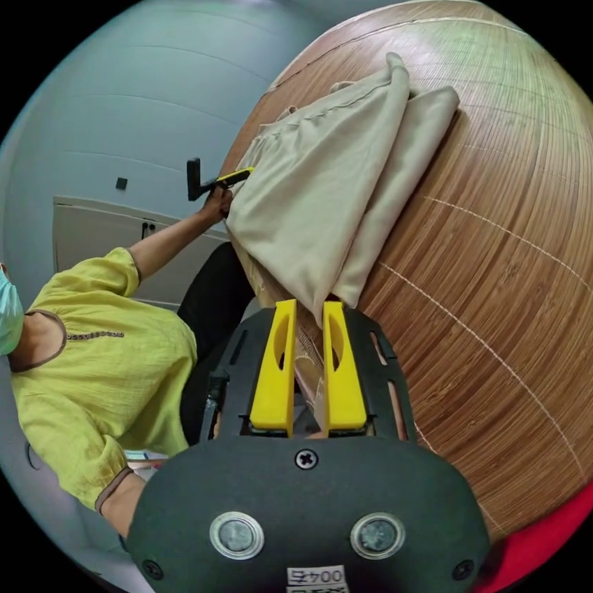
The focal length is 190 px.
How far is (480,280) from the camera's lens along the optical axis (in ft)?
0.309

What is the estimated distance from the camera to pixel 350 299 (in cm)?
17.2

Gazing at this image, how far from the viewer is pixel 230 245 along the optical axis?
645mm

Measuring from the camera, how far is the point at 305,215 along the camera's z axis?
0.773ft

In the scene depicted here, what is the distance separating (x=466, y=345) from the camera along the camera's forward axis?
9.3 centimetres

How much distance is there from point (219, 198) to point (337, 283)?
0.572 metres

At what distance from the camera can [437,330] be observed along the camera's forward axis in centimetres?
11.3

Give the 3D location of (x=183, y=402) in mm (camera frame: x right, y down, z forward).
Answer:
(-275, 245, 375)

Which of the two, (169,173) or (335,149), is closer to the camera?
(335,149)

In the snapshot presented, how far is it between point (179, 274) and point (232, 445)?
7.978 ft

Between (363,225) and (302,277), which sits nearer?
(363,225)

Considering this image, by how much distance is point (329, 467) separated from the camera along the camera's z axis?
3.9cm

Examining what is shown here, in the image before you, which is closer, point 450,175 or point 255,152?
point 450,175

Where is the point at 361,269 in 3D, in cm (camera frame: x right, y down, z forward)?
(5.8, -2.5, 16.6)

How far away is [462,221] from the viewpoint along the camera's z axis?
10.9 cm

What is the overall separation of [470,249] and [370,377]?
0.121 metres

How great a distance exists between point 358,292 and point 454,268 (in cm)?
8.5

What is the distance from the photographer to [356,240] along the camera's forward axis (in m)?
0.168

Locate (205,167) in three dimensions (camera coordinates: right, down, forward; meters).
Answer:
(-0.850, -1.197, 1.481)

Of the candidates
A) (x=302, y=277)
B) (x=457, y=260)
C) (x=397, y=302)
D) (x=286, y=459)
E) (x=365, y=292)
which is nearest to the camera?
(x=286, y=459)

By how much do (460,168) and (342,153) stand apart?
0.459 feet

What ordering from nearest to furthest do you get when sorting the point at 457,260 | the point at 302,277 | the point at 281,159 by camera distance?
the point at 457,260 → the point at 302,277 → the point at 281,159

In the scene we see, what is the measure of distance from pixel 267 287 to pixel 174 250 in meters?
0.414
